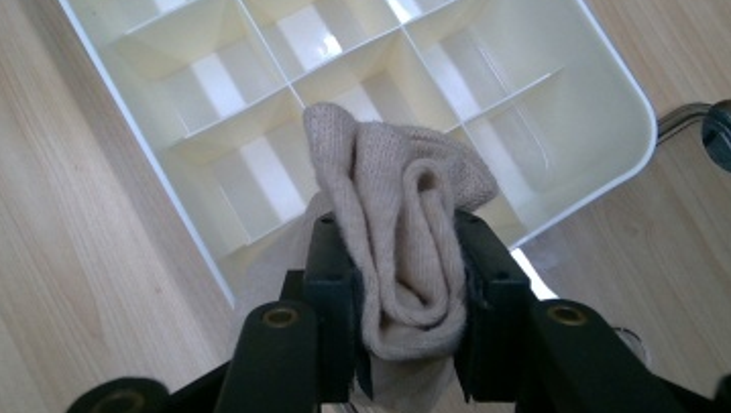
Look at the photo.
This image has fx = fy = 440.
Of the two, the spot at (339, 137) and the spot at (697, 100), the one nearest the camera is the spot at (339, 137).
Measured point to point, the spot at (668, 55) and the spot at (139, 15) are 33.2cm apart.
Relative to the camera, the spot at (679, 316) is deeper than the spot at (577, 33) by 5.5cm.
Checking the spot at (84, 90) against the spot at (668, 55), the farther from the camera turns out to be the spot at (668, 55).
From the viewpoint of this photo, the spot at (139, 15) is 25.6cm away.
